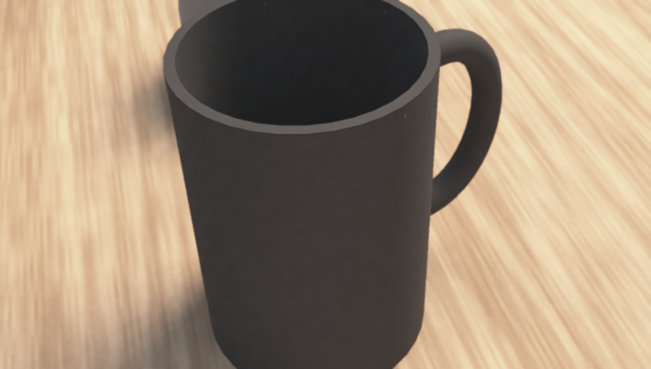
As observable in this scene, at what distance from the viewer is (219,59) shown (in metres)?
0.246

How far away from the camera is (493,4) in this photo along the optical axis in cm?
42.8

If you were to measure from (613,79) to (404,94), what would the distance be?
206 millimetres

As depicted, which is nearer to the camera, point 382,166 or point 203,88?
point 382,166

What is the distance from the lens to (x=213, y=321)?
0.877ft

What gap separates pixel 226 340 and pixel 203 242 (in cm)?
3.9

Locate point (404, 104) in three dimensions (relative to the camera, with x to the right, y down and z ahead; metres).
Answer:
(0.018, -0.019, 0.200)

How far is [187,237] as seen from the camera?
0.311 m

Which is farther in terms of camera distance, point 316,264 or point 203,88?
point 203,88

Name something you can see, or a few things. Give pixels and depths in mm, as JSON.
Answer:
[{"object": "mug", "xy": [322, 194], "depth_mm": 205}]

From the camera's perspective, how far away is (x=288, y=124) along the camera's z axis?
0.901 ft

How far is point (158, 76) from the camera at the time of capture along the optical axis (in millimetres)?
390

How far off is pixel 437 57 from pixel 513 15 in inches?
8.72

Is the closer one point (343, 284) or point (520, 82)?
point (343, 284)

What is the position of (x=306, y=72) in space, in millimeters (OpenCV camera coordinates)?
(-6, -34, 263)

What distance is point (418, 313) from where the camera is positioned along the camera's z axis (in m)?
0.265

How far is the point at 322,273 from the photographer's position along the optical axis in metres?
0.223

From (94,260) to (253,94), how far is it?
9.1cm
